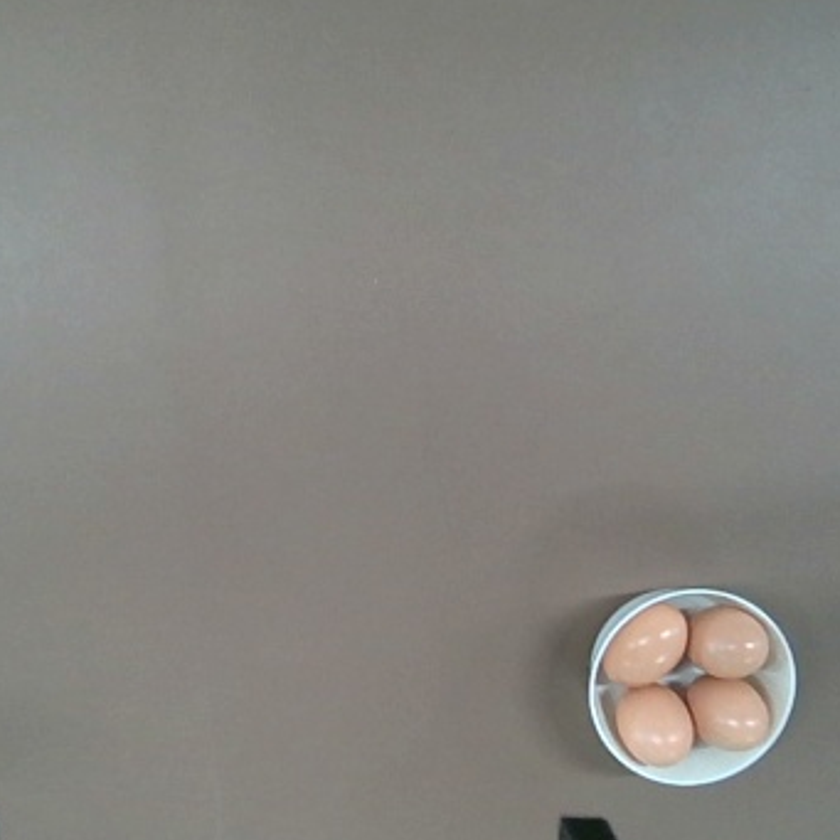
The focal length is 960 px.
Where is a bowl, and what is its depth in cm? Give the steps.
Position in the image: (705, 767)
Edge pixels: (589, 687), (794, 687)
Size in pixels = 794 - 589 = 205 px
Real size ≈ 11.5 cm
Distance = focal length * real size / size in pixels = 960 * 11.5 / 205 = 53.9 cm
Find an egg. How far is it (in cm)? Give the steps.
Position in the image: (646, 646)
Edge pixels: (610, 679), (684, 617)
Size in pixels = sqrt((684 - 610)^2 + (679 - 617)^2) = 97 px
Real size ≈ 5.5 cm
Distance = focal length * real size / size in pixels = 960 * 5.5 / 97 = 54.4 cm
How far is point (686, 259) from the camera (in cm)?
55.0
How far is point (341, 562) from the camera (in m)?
0.583
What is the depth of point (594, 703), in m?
0.562
